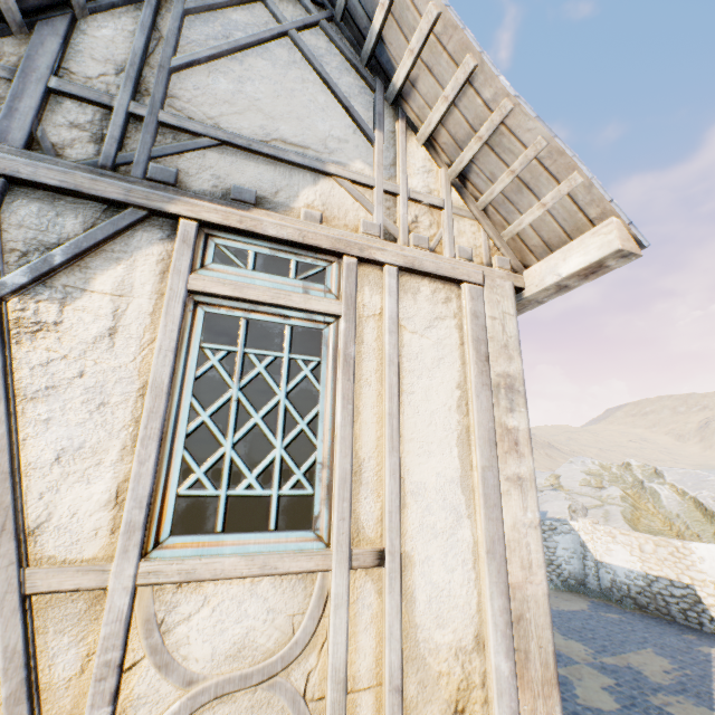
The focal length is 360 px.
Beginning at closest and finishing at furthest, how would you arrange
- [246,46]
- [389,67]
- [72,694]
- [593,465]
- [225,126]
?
[72,694], [225,126], [246,46], [389,67], [593,465]

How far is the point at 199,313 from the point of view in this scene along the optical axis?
2008mm

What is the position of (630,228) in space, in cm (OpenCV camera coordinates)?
(190, -90, 248)

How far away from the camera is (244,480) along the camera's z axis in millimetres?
1866

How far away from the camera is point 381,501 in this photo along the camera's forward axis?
2.10 m

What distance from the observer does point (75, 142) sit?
6.96ft

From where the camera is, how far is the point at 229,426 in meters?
1.91

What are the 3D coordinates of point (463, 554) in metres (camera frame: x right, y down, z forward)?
(0.65, 1.21, 2.19)

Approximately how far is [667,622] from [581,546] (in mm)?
4049

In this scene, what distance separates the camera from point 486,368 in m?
2.59

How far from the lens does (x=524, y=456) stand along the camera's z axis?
2551 mm

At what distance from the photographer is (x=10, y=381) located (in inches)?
64.2

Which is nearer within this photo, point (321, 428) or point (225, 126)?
point (321, 428)

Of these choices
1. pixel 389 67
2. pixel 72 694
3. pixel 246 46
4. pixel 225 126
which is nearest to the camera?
pixel 72 694

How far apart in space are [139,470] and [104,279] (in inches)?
39.7

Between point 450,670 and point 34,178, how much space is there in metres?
3.45

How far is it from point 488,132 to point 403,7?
44.9 inches

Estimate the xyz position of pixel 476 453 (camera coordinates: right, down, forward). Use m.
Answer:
(0.79, 0.64, 2.38)

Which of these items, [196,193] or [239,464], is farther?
[196,193]

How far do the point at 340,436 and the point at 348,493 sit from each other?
315 millimetres

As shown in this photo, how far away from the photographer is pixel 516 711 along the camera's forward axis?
202cm

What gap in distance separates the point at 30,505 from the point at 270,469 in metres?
1.02

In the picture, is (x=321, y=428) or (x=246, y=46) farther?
(x=246, y=46)
